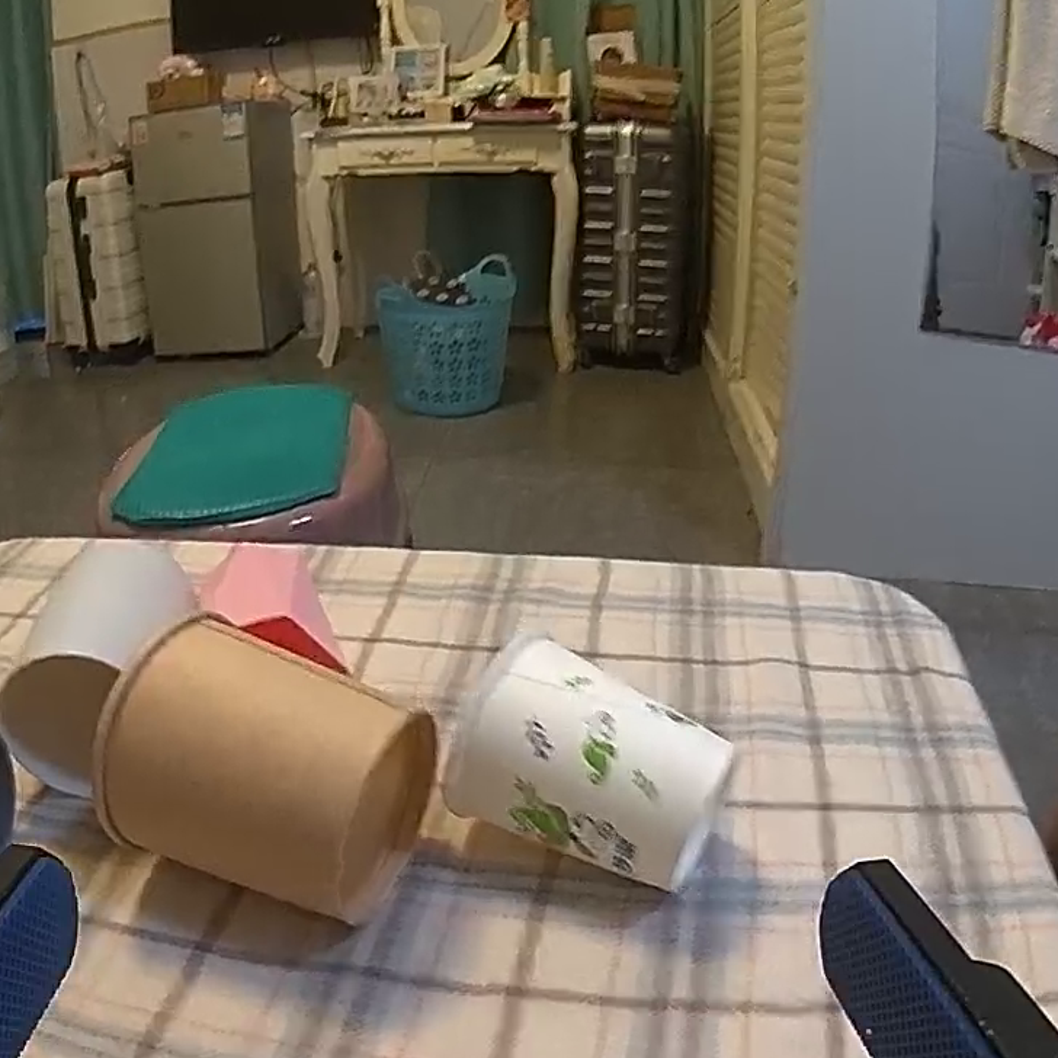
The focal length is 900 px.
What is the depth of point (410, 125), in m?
2.224
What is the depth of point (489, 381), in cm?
216.2
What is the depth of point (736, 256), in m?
2.001
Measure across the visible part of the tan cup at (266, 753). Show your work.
True size ≈ 7.4 cm
Endpoints: (221, 877), (301, 659)
Size in pixels = √((301 - 221)² + (877 - 659)²) = 232 px
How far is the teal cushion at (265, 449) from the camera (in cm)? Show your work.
True size ≈ 18.6 cm
Endpoints: (137, 467), (346, 439)
Size in pixels = √((346 - 137)² + (467 - 439)²) = 211 px
Distance = focal length × true size / size in pixels = 900 × 18.6 / 211 = 79.3 cm
